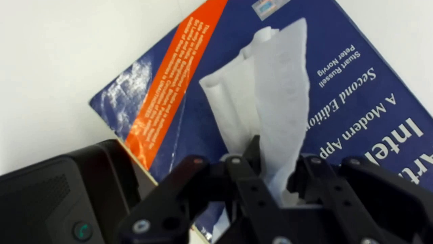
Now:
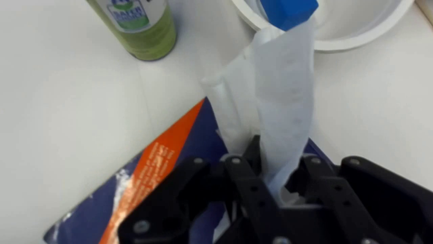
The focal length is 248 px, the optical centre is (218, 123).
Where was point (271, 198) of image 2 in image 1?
on the gripper
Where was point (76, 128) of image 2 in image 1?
[107, 18]
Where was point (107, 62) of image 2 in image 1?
out of view
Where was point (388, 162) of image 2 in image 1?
[424, 56]
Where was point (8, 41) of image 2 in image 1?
out of view
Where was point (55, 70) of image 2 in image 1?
out of view
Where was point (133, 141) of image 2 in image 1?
[164, 31]
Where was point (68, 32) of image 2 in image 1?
out of view
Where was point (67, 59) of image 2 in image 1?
out of view
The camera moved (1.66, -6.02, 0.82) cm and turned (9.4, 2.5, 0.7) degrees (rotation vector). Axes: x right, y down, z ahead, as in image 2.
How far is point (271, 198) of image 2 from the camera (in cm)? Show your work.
Match in image 1: it moves with the camera, so can't triangulate
Depth ≈ 8.8 cm
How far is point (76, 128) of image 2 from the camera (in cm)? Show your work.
Match in image 1: (107, 18)
Lens distortion: small
Corrected for the turn = (107, 18) rotated by (-9.4, -2.5, -0.7) degrees = (99, 63)
Shift in y = 63 − 128 = -65 px
Pixels from centre = 63 − 123 = -60 px
Depth = (focal length × move down − pixels from centre × move ahead) ÷ shift = (248 × (-6.02) − (-60) × 0.82) ÷ (-65) = (-1492.96 − (-49.2)) ÷ (-65) = -1443.76 ÷ (-65) = 22.2 cm
